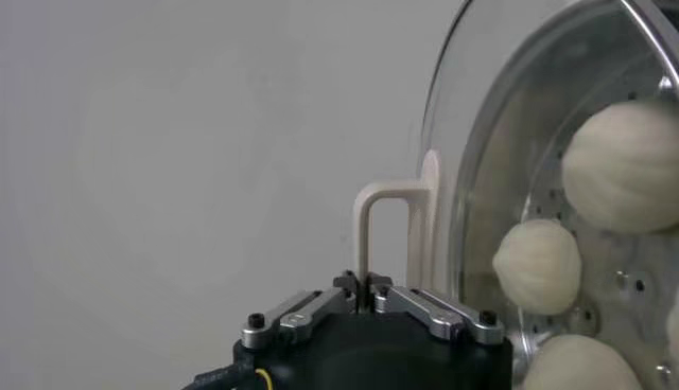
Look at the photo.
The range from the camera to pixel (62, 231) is 54.1cm.
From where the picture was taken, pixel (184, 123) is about 52.2cm away.
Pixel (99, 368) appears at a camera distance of 57.0cm.
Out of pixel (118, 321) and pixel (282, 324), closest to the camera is pixel (282, 324).
